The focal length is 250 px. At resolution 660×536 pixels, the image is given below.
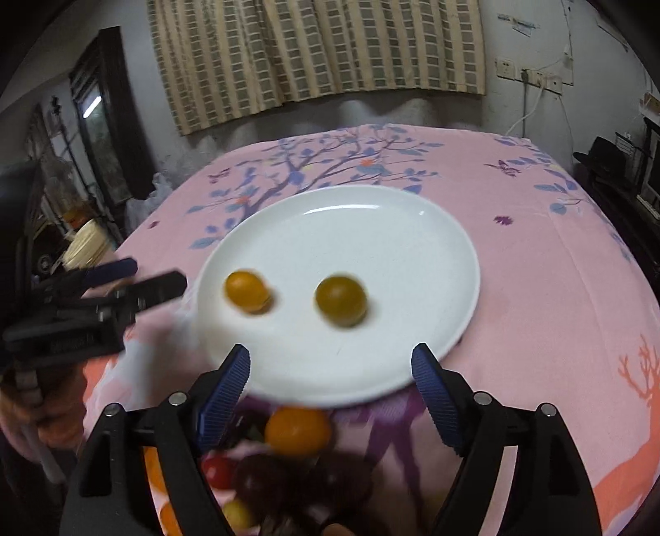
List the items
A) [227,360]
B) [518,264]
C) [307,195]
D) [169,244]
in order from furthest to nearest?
1. [169,244]
2. [307,195]
3. [518,264]
4. [227,360]

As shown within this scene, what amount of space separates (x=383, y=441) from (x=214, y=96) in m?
1.32

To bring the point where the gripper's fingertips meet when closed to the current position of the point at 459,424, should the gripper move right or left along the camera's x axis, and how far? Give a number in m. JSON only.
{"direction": "right", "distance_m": 0.040}

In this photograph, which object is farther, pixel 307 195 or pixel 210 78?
pixel 210 78

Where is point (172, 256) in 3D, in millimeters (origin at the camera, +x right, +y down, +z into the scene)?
(-242, -38, 330)

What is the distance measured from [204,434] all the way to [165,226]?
18.60 inches

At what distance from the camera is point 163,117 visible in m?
0.99

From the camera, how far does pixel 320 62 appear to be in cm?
66.8

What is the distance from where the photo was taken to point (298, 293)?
23.0 cm

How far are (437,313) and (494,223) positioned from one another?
6.45 inches

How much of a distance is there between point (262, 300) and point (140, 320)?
18.9 centimetres

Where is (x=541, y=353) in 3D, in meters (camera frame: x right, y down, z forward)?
(0.165, 0.057, 0.142)

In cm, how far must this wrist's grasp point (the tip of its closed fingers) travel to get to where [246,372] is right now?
4.7

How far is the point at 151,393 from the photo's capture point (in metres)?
0.18

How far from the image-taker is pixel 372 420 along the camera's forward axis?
0.15 meters

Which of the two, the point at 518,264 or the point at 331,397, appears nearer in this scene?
the point at 331,397

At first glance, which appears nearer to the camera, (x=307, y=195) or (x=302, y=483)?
(x=302, y=483)

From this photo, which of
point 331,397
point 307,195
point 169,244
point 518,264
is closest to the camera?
point 331,397

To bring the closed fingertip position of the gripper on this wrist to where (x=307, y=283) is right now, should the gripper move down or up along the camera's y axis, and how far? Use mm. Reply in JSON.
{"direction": "up", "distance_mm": 34}

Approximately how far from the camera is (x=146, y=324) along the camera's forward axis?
24.4 centimetres

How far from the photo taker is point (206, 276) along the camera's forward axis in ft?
0.76

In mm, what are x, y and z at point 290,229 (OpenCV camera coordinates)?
(-49, -61, 294)

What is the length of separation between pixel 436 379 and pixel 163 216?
0.56m

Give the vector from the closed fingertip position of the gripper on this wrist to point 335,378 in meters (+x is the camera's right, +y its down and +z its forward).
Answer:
(0.002, 0.030, 0.036)

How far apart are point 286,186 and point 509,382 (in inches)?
15.94

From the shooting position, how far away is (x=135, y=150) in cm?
103.4

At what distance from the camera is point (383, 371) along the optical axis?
15.7 cm
